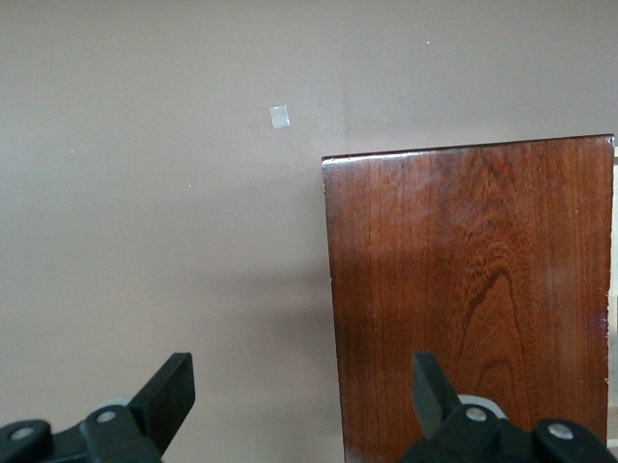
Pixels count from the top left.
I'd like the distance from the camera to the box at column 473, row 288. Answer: 34.7 centimetres
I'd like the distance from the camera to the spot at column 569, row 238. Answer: 33.7 centimetres
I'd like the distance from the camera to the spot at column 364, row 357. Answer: 36.0 centimetres
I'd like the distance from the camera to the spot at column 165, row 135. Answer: 54.8 centimetres
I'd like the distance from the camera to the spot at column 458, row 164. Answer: 33.3 centimetres
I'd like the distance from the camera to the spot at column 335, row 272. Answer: 34.9 centimetres
